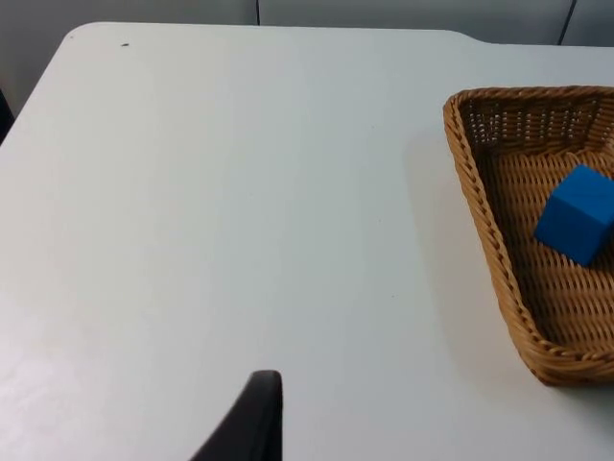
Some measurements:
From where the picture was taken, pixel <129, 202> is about 55.0 cm away.
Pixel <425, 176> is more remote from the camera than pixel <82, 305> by 10.3 cm.
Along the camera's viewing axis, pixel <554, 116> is 57.0 cm out.
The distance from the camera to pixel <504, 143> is 58.2 cm.
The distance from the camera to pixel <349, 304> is 47.4 cm.
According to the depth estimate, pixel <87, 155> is 59.4 cm from the camera.
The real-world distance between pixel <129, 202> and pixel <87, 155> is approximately 8.6 cm.
